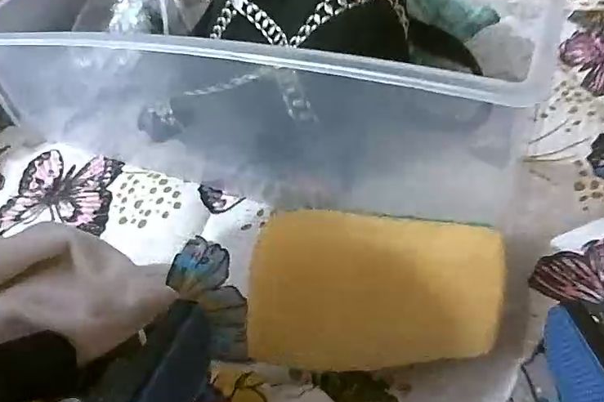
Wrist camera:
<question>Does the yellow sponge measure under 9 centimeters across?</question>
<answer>yes</answer>
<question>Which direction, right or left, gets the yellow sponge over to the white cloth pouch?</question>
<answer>left</answer>
